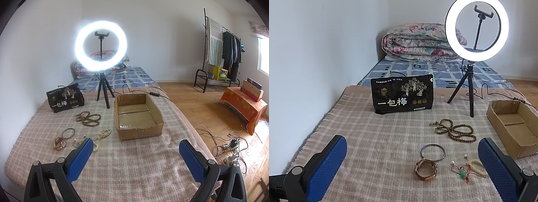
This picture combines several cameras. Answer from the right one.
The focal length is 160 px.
Query: In the real world, how wide is the black snack bag at 403,96? Give it in centimeters. A rough figure will do.
Result: 14 cm
Query: Could you tell me how long the black snack bag at 403,96 is in the real world? Give it in centimeters. A rough figure will do.
Result: 24 cm
Query: Which is farther away in this picture, the brown-strap watch at 426,169 or the black snack bag at 403,96?
Result: the black snack bag
Query: Which is closer to where the photo was taken from, the small tripod at 472,89 or the green pendant at 462,173?
Result: the green pendant
Query: How distant is the black snack bag at 403,96 from the brown-strap watch at 426,169? Give it in centimeters. A rough figure will do.
Result: 30 cm
